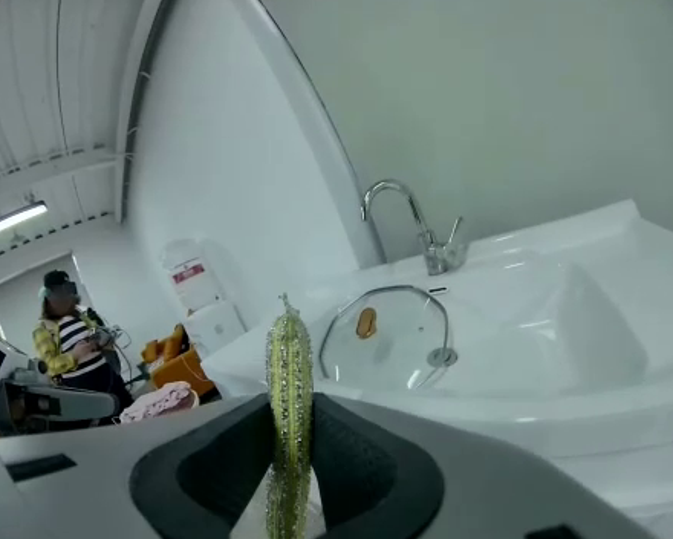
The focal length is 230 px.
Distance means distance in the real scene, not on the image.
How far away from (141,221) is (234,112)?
249.8cm

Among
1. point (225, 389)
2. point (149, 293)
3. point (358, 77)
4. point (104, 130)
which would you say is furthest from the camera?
point (149, 293)

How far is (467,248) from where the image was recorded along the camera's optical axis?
1.946 feet

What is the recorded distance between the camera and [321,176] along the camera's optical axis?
2.469 feet

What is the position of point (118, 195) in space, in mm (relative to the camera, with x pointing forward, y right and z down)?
(2419, -3156, -1177)

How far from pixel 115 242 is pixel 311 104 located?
4358 millimetres

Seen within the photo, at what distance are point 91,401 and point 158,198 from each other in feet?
7.302

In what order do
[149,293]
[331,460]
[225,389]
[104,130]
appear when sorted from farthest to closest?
[149,293] > [104,130] > [225,389] > [331,460]

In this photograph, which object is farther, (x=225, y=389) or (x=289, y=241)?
(x=289, y=241)

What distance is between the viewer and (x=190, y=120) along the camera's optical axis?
105.0 cm

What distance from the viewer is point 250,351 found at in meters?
0.542

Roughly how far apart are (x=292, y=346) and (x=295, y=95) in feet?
3.114

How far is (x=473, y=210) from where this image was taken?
67.3cm

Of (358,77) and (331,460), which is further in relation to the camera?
(358,77)

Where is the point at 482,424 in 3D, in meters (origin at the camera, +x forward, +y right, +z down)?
(0.166, 0.132, 0.130)

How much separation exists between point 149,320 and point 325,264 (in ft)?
12.829

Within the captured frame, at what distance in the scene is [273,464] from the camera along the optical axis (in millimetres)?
86

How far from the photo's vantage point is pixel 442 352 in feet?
1.659

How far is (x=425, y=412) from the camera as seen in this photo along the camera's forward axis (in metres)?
0.202

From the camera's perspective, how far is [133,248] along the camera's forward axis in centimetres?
313.6

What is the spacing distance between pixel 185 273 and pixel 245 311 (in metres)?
0.469

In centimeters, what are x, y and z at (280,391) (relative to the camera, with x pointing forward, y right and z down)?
(9.0, -2.3, 5.3)

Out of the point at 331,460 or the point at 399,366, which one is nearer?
the point at 331,460
